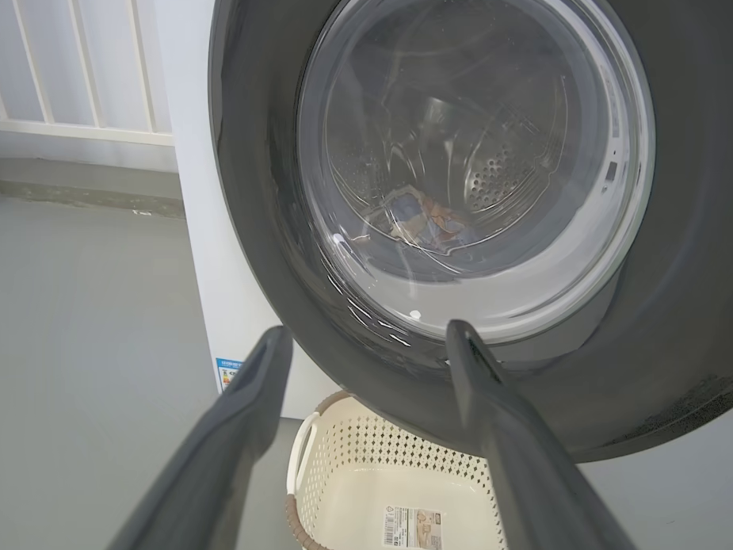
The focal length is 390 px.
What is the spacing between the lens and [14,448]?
0.544 metres

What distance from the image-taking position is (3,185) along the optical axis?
46.93 inches

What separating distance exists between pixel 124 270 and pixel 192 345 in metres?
0.349

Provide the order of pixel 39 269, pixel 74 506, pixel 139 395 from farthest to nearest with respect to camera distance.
pixel 39 269 → pixel 139 395 → pixel 74 506

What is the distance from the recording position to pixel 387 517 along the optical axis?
50.3cm

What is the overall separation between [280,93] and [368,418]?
41.4 centimetres

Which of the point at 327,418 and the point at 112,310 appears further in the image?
the point at 112,310

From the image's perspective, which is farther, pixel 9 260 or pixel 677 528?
pixel 9 260

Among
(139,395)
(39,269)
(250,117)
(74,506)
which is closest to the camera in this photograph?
(250,117)

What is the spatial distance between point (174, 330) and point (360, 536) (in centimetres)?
52.1

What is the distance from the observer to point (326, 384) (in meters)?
0.552

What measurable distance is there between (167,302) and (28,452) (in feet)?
1.207

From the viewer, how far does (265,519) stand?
49.5 centimetres

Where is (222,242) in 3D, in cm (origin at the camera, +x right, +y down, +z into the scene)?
(-16.9, -3.8, 45.5)

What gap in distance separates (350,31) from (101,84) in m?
1.103

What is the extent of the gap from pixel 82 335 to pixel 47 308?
0.456 ft

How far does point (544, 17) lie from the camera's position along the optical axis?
306mm

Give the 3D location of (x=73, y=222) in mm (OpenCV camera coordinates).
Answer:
(-867, -155, 1139)

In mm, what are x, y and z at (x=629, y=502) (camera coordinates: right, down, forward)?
(375, 325, 536)

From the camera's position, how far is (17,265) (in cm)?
92.5

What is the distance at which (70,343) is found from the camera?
0.725 meters

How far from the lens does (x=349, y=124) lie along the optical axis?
39.0cm

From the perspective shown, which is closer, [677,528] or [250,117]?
[250,117]
